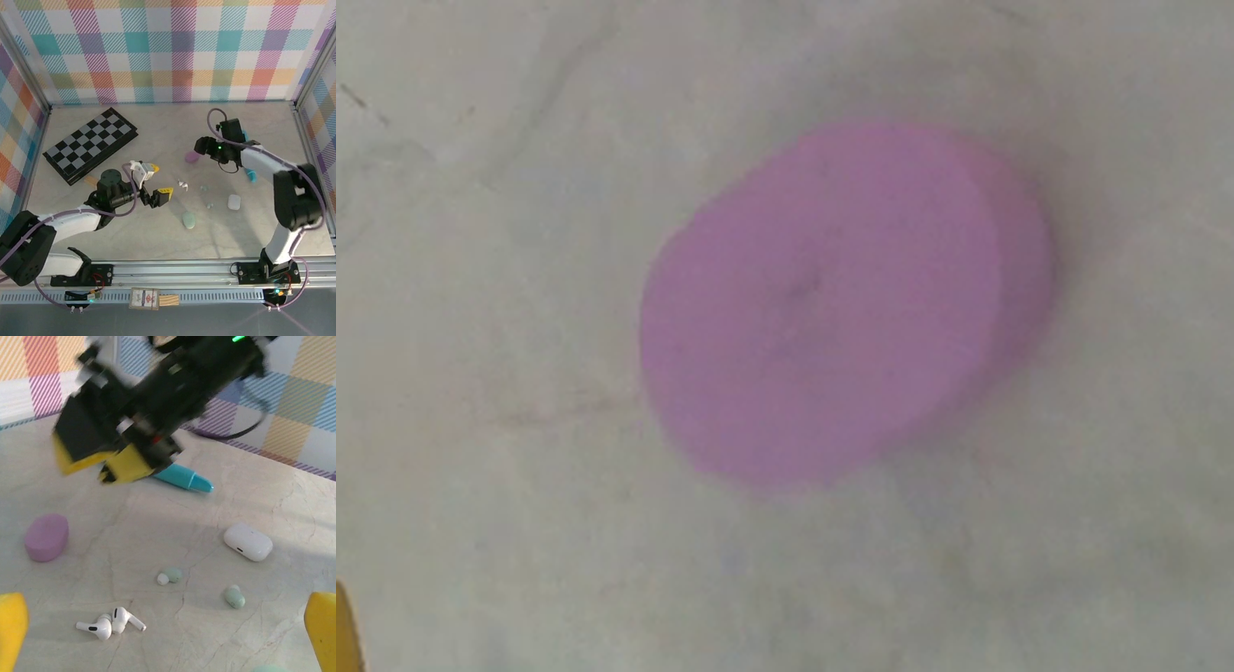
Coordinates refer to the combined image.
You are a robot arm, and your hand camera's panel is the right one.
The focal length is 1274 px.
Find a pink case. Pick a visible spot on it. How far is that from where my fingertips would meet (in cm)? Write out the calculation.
Where the fingertips would meet: at (803, 644), depth: about 9.3 cm
Pink case: at (851, 298), depth: about 16.3 cm
Ahead = object depth - fingertip depth = 16.3 - 9.3 = 7.0 cm
Right of the fingertips: about 0.7 cm
Down from the fingertips: about -1.8 cm
Total distance = sqrt(ahead^2 + right^2 + down^2) = sqrt(7.0^2 + 0.7^2 + (-1.8)^2) = 7.3 cm
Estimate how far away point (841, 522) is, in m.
0.192
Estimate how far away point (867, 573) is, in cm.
18.9
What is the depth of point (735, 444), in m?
0.174
